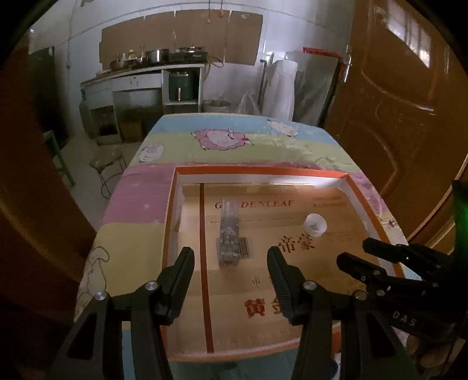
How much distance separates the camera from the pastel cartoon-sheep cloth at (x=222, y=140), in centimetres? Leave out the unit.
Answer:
37.0
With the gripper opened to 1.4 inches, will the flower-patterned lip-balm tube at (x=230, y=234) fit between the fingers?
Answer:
Yes.
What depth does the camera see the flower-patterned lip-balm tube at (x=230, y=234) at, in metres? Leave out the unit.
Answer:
0.184
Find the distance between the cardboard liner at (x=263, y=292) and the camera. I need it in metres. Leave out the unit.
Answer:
0.166
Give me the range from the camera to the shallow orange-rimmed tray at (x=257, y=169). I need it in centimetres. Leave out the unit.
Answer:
25.9
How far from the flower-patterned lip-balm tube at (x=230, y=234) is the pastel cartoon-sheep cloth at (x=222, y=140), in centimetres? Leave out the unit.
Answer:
25.1
